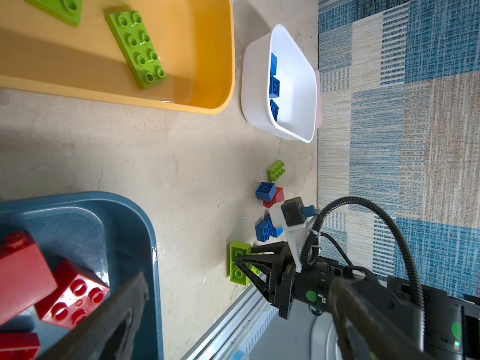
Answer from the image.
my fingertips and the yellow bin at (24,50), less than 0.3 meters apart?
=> yes
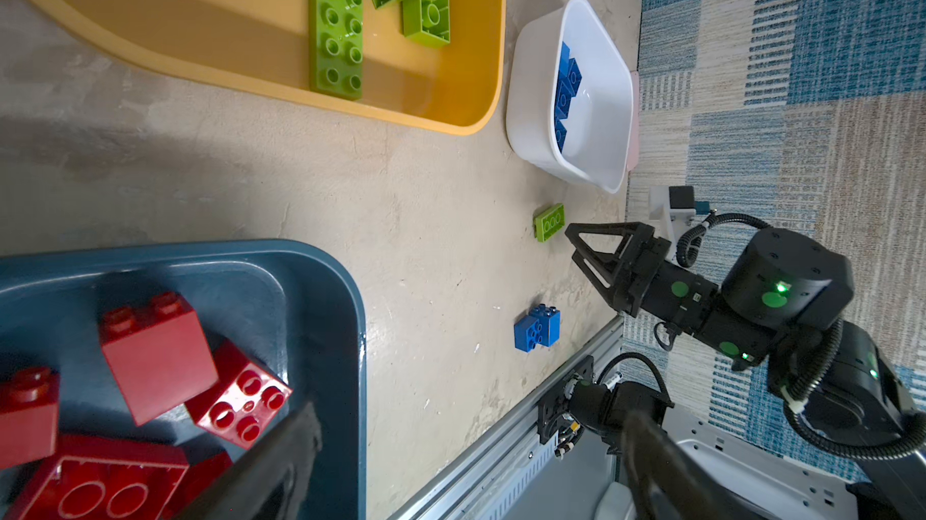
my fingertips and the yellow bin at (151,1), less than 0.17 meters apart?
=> no
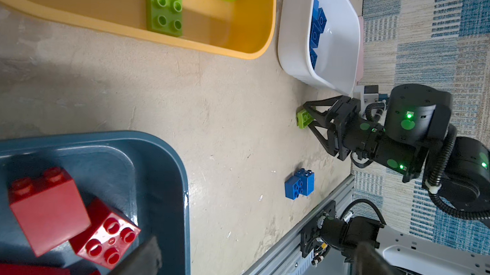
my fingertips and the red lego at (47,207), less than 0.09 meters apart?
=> no
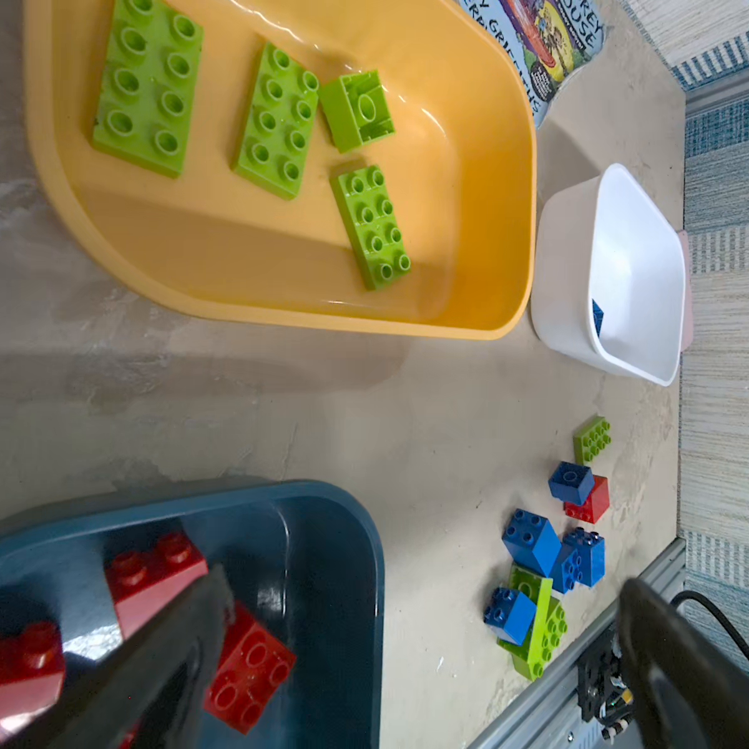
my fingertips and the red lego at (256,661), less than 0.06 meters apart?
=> no
